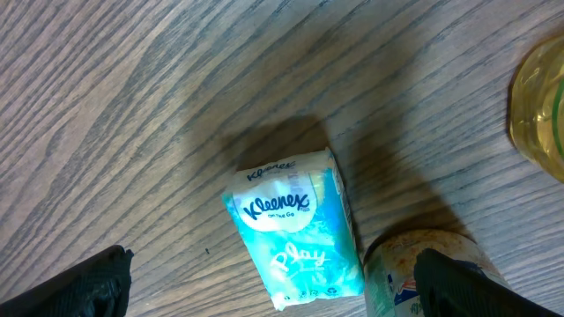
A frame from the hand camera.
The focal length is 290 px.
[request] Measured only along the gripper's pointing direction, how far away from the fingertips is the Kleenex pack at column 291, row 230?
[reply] 3.3 centimetres.
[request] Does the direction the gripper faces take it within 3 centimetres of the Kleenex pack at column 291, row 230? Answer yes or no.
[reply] Yes.
